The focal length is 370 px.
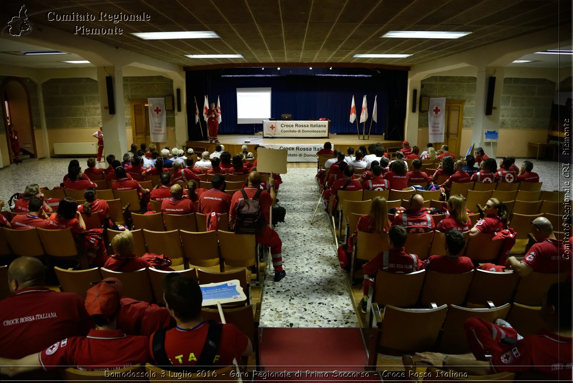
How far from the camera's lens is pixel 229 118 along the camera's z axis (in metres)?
18.5

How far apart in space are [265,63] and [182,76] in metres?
3.49

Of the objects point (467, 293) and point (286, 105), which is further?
point (286, 105)

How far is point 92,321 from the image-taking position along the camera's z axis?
227cm

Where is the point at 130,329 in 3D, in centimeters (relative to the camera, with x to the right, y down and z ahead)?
(-92, 82, 218)

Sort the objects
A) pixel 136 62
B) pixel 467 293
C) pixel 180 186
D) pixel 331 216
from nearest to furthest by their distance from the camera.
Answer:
pixel 467 293 < pixel 180 186 < pixel 331 216 < pixel 136 62

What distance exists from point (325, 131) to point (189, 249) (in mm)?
11897

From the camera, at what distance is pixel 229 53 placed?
10.8 metres

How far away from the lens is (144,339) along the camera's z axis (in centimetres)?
195

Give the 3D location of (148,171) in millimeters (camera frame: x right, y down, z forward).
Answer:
(-2765, -397, 7355)

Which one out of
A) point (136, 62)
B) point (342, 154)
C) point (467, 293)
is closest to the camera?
point (467, 293)

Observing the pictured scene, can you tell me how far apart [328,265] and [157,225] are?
228 cm

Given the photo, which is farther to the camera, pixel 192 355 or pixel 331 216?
pixel 331 216

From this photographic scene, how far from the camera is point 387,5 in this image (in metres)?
5.20

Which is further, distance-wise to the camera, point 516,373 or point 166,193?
point 166,193

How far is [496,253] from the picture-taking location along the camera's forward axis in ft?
13.1

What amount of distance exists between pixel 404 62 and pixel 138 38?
8821 millimetres

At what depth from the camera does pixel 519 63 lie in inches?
513

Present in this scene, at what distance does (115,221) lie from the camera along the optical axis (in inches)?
217

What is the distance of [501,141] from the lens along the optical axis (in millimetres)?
15906

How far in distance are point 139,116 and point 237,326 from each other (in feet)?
49.8

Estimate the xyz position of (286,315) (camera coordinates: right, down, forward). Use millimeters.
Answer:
(-2, 1237, 3682)

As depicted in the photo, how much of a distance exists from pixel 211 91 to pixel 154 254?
616 inches
